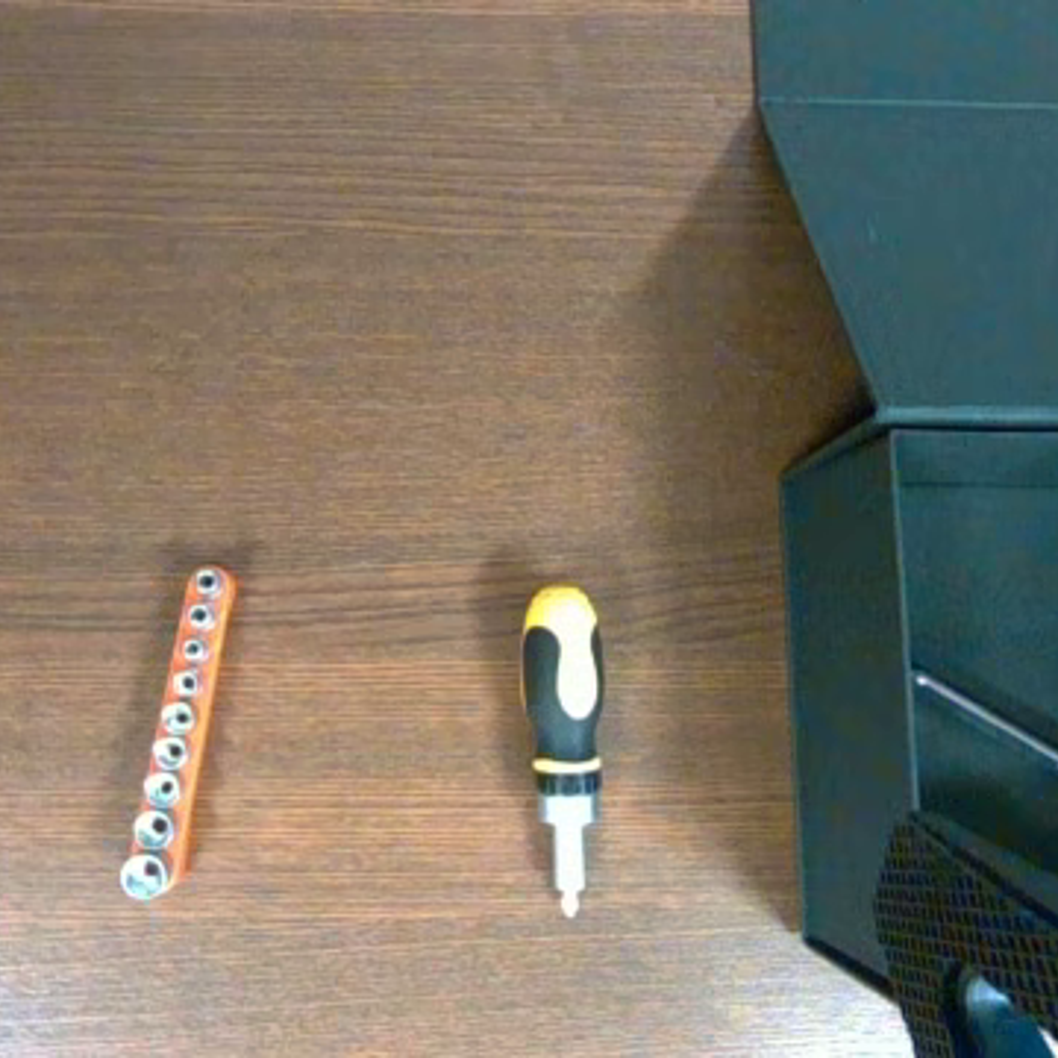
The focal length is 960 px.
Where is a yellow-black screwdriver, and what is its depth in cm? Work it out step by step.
Location: (559, 621)
Endpoints: (562, 586), (562, 909)
Size in the image = 909 - 586 = 323 px
Physical size ≈ 12.2 cm
Depth = focal length × physical size / size in the image = 960 × 12.2 / 323 = 36.3 cm
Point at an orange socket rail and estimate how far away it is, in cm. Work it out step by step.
Location: (154, 871)
Endpoints: (148, 897), (222, 570)
Size in the image = √((222 - 148)² + (897 - 570)²) = 335 px
Physical size ≈ 12.0 cm
Depth = focal length × physical size / size in the image = 960 × 12.0 / 335 = 34.4 cm
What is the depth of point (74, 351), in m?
0.388
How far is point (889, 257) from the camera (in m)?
0.352
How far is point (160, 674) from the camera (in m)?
0.367
